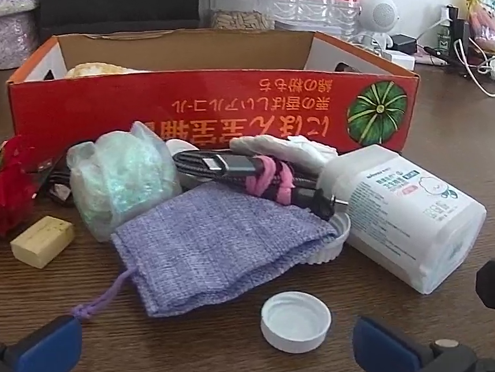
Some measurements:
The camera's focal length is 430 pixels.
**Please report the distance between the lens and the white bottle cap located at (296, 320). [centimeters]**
18 cm

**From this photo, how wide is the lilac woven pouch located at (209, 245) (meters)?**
0.08 m

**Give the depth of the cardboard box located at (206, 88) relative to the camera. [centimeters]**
30 cm

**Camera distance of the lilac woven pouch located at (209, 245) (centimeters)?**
20 cm

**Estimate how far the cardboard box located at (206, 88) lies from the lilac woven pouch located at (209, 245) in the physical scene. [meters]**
0.14 m

